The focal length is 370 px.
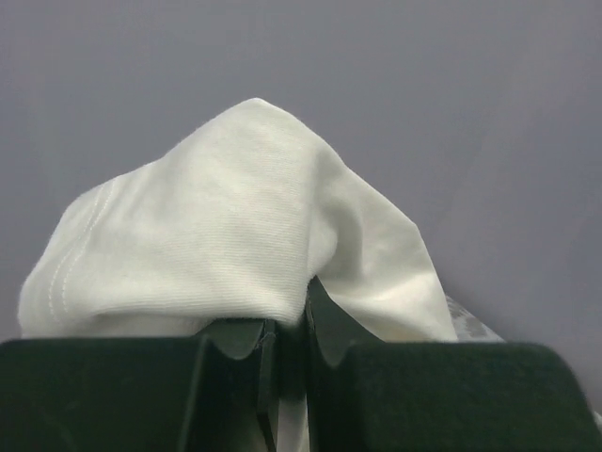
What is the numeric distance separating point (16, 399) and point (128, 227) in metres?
0.093

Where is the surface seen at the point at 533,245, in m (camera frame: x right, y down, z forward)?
(0.521, 0.034, 0.792)

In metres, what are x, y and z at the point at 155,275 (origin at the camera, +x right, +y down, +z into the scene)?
(-0.038, 0.013, 0.101)

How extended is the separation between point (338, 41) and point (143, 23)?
0.752 ft

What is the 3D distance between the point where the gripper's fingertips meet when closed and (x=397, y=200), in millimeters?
628

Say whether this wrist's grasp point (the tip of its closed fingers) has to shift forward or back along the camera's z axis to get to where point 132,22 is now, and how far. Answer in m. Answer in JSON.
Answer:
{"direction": "forward", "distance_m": 0.182}

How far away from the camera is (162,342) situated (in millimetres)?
33

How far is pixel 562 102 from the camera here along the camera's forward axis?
0.691 metres

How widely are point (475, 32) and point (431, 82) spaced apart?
4.29 inches

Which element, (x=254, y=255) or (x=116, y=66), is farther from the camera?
(x=116, y=66)

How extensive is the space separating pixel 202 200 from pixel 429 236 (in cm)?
91.9

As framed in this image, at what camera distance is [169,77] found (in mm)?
385

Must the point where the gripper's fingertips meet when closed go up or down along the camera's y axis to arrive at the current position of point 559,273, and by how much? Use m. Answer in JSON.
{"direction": "down", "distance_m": 0.074}

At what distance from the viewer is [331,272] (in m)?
0.144

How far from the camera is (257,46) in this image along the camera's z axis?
407 millimetres

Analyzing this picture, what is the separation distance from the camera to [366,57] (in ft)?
1.610

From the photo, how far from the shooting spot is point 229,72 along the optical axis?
0.412m

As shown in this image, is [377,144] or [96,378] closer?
[96,378]

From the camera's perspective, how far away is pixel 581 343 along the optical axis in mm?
760

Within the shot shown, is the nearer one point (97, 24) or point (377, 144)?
point (97, 24)

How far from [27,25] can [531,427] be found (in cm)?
38.7

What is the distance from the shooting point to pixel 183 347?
0.037 metres

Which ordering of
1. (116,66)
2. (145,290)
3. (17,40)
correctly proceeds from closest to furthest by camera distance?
(145,290) → (17,40) → (116,66)

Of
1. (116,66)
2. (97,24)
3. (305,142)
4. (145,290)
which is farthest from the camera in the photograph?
(116,66)

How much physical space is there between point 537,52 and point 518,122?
0.434ft

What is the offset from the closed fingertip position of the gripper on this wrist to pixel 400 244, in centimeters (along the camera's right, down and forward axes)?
(5.0, -1.1, 1.9)

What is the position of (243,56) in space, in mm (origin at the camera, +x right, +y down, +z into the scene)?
(-56, -192, 408)
